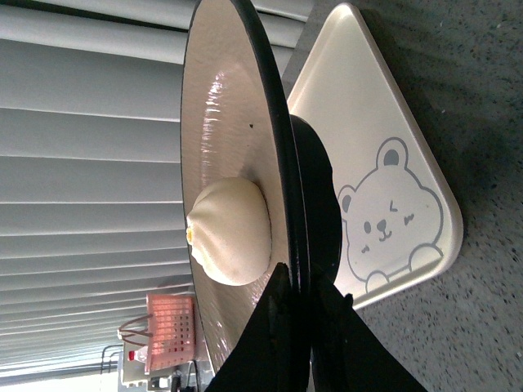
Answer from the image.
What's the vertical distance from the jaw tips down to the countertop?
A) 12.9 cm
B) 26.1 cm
A

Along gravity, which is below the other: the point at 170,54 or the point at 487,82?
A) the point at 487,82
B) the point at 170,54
A

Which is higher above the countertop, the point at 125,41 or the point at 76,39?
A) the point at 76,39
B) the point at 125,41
A

